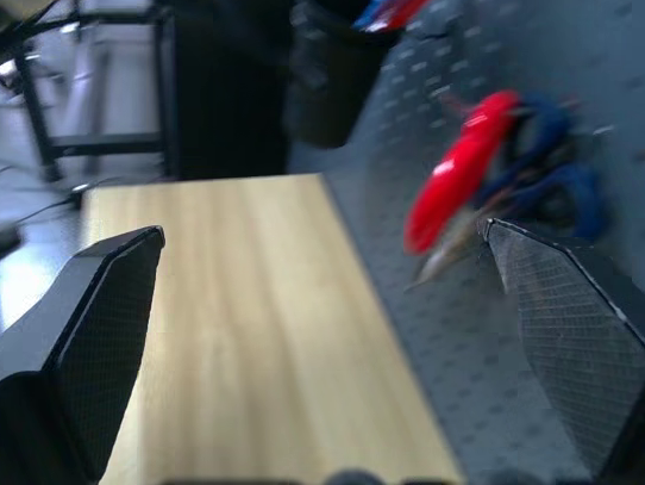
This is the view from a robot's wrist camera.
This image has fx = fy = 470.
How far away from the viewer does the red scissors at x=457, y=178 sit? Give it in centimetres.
About 20.2 centimetres
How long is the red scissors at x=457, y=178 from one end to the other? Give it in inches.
About 3.4 inches
